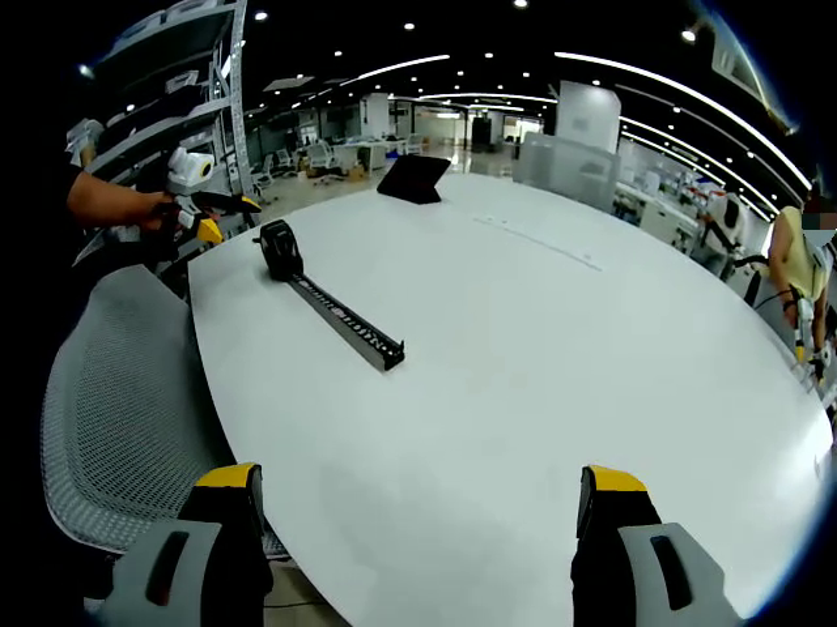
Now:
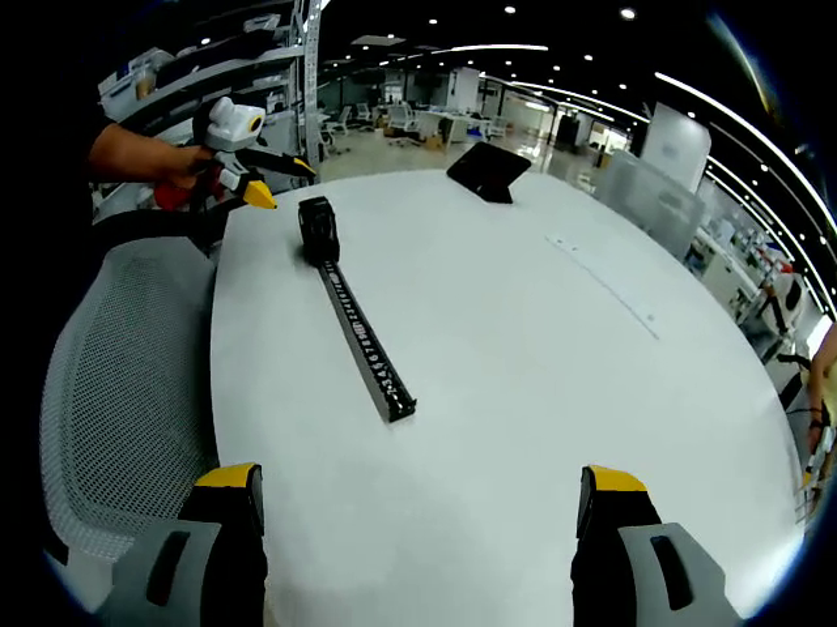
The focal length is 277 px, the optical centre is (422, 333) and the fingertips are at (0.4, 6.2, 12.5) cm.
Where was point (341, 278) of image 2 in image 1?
[311, 282]
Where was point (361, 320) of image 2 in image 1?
[337, 305]
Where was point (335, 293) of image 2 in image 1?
[308, 293]
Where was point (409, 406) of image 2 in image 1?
[398, 351]
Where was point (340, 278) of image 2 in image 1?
[309, 283]
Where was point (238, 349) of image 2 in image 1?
[229, 354]
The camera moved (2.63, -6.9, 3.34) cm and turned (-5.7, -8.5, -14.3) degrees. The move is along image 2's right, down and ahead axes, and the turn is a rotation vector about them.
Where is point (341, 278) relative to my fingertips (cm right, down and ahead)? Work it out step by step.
Match in image 1: (311, 282)
Lens distortion: too large to triangulate
Depth ≈ 33.2 cm
Right of the camera ≈ -10.0 cm
Down from the camera ≈ -6.8 cm
From the fingertips = (right, down, depth) - fingertips = (-10.0, -6.8, 33.2) - (0.4, 6.2, 12.5) = (-10.4, -13.0, 20.7) cm
Between the fingers? no
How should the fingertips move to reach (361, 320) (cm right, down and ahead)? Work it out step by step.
Match in image 1: (337, 305)
Lens distortion: small
With the camera's turn undone = (337, 305) rotated by (5.7, 8.5, 14.3) degrees = (392, 263)
Shift in y = 263 - 320 = -57 px
Pixels from centre = 263 - 333 = -70 px
Depth = (focal length × move down - pixels from centre × move ahead) / shift = (277 × (-6.9) - (-70) × 3.34) / (-57) = (-1911.3 - (-233.8)) / (-57) = -1677.5 / (-57) = 29.4 cm
Right of the camera = (x - centre x) × depth / focal length = (361 - 422) × 29.4 / 277 = -6.5 cm
Down from the camera = (y - centre y) × depth / focal length = (320 - 333) × 29.4 / 277 = -1.4 cm
From the fingertips = (right, down, depth) - fingertips = (-6.5, -1.4, 29.4) - (0.4, 6.2, 12.5) = (-6.9, -7.6, 16.9) cm
Between the fingers? no
